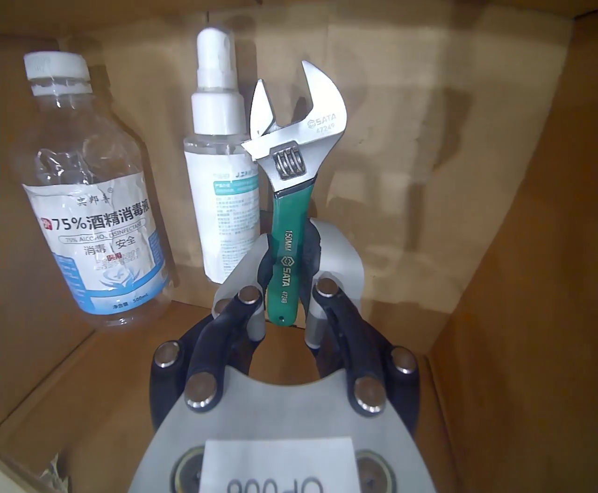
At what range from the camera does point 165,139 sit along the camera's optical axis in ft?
0.472

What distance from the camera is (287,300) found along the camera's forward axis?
5.23 inches

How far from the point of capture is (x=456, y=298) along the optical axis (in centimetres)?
15.1

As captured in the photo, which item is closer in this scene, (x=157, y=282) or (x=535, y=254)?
(x=535, y=254)

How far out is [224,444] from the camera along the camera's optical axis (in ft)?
0.152

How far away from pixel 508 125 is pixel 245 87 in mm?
136

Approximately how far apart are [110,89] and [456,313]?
0.276 metres

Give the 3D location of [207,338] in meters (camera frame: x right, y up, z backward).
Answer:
(-0.027, -0.032, -0.069)

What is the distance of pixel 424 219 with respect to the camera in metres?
0.133

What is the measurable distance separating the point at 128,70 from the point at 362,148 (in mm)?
147

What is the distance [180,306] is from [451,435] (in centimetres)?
23.2

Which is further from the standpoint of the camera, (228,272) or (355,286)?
(228,272)

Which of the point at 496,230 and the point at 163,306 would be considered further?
the point at 163,306

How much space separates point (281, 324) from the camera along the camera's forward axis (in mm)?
140

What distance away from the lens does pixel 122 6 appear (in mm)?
100

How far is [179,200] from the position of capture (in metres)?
0.166

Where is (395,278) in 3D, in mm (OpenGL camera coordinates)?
(72, -29, -156)

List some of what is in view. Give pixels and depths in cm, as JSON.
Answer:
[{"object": "spray bottle", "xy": [221, 187], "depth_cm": 11.4}, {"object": "wrench", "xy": [299, 140], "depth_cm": 9.4}]
